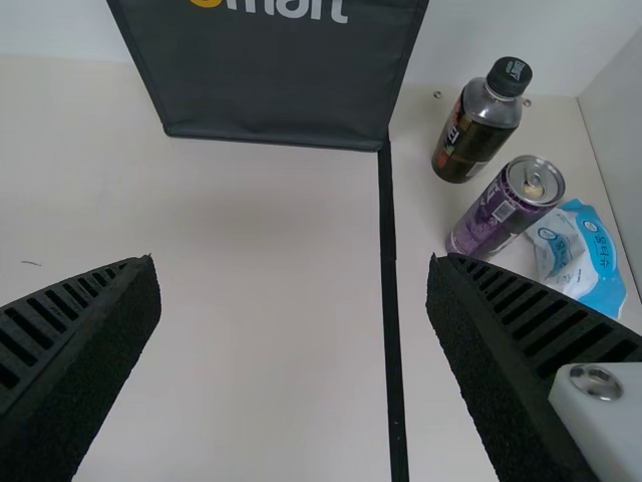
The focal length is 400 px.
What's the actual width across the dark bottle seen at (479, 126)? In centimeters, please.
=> Best guess: 7.0cm.
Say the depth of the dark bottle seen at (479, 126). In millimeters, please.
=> The camera is 430mm from the dark bottle seen at (479, 126).
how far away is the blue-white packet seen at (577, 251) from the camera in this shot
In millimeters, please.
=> About 428mm.
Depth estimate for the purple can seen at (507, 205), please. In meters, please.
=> The camera is 0.359m from the purple can seen at (507, 205).
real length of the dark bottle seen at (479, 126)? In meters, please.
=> Somewhere around 0.163m.
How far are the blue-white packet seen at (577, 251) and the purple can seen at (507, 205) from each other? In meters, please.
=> approx 0.138m
